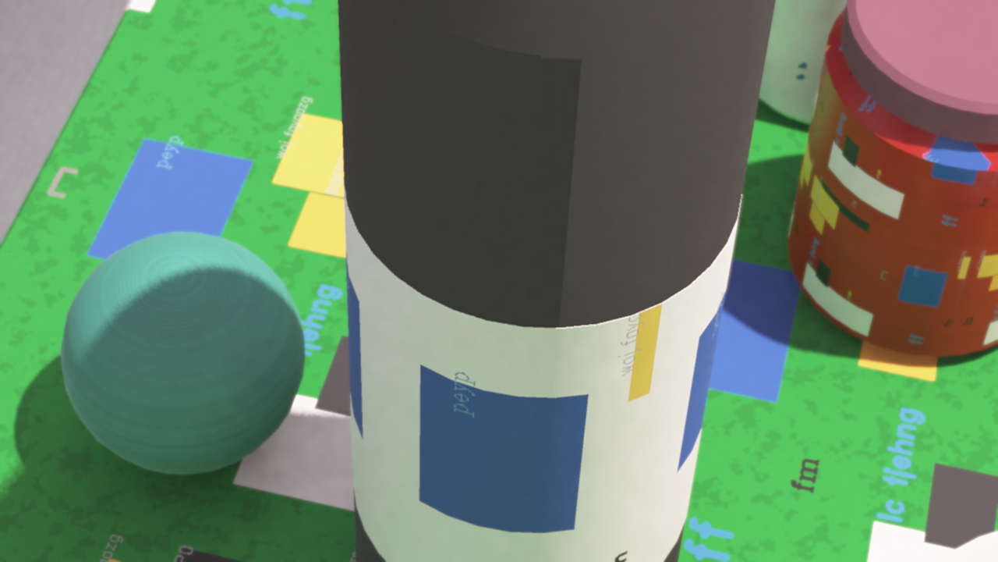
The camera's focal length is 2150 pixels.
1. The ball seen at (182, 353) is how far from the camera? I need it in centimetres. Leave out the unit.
56.2
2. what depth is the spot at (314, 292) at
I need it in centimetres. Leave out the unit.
65.4
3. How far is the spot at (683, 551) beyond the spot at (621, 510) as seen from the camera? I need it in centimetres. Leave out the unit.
8.9
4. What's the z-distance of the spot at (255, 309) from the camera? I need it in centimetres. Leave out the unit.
57.3
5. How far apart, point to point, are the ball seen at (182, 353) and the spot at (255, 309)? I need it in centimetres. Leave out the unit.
2.4
